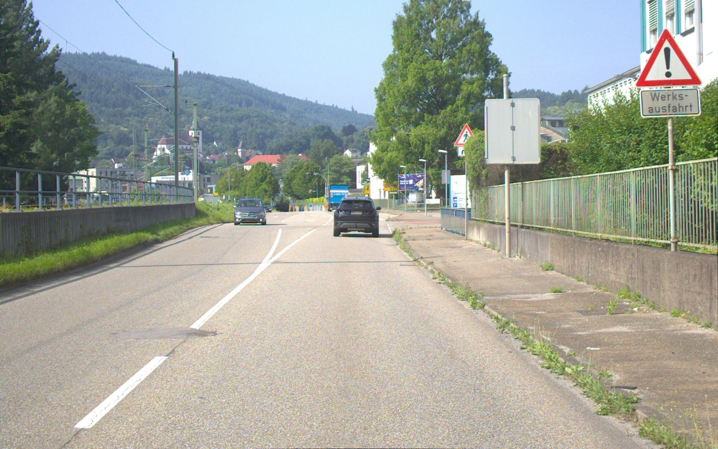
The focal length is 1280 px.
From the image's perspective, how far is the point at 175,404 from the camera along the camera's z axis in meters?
9.69

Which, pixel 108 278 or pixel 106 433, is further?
pixel 108 278

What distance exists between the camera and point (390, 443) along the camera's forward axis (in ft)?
26.9

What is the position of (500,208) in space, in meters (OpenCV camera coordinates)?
(4.25, -0.35, 37.68)

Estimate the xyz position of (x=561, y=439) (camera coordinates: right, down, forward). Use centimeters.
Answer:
(135, 144, 844)

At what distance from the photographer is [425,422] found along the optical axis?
9.00m

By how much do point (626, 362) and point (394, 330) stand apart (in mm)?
4113

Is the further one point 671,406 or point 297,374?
point 297,374

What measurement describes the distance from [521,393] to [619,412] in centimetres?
134

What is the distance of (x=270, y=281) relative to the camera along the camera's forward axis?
2414 cm

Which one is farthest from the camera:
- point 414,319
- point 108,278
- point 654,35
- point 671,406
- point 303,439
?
point 654,35

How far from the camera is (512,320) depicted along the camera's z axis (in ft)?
52.3

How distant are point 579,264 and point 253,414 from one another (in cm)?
1474

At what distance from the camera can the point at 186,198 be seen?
221 feet

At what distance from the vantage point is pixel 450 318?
17086mm

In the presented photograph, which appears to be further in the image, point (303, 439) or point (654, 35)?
point (654, 35)

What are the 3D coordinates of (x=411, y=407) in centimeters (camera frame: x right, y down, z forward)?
(42, 141, 971)

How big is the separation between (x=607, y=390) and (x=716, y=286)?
4.80 meters

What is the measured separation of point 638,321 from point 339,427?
758cm

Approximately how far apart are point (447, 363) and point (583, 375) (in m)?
1.65

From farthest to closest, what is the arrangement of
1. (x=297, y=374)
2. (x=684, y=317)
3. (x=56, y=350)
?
(x=684, y=317) → (x=56, y=350) → (x=297, y=374)

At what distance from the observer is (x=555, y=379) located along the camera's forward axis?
446 inches

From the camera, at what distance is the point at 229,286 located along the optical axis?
22872 millimetres
